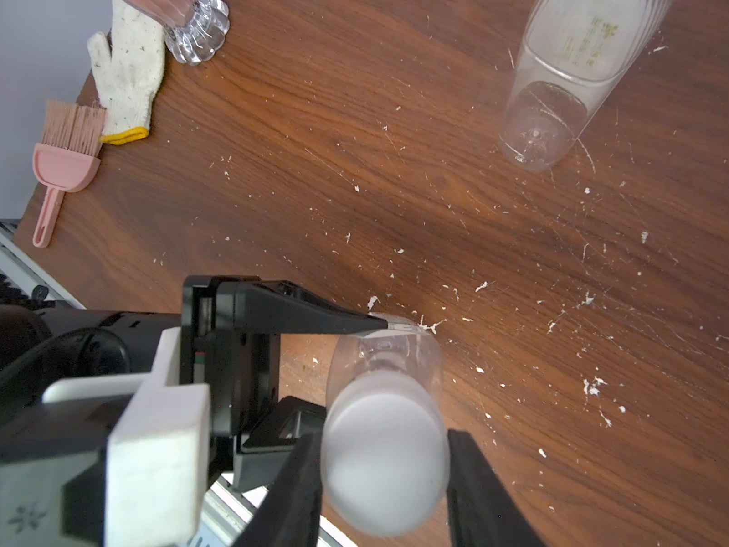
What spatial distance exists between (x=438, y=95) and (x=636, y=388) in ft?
1.024

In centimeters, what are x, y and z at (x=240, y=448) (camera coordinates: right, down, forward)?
(-6.3, 8.3, 15.6)

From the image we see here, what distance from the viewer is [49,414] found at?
83 millimetres

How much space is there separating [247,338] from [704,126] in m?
0.404

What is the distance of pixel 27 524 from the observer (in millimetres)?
71

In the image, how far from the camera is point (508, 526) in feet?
0.195

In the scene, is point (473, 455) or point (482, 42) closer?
point (473, 455)

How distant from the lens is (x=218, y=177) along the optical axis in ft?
1.241

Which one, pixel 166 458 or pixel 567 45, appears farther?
pixel 567 45

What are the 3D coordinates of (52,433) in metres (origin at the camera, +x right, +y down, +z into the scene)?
(-0.075, 0.036, 0.075)

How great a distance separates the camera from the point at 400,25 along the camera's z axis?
1.133 ft

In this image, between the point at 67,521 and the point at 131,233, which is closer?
the point at 67,521

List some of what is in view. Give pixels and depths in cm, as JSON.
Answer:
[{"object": "round white plastic cap", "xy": [384, 454], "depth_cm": 8.3}]

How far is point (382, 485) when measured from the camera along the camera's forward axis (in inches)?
3.22

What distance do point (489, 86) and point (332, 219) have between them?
0.674 ft

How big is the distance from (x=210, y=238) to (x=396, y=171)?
23.1 cm

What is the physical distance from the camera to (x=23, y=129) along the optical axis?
0.446m

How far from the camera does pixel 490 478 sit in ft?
0.237
